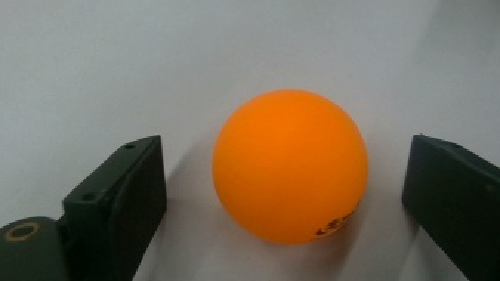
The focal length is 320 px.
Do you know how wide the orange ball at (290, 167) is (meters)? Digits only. 0.037
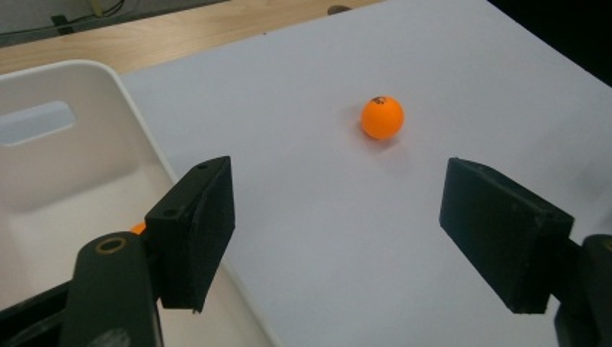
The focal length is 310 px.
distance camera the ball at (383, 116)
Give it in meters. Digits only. 0.285
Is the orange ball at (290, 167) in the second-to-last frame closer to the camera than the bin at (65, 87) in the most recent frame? Yes
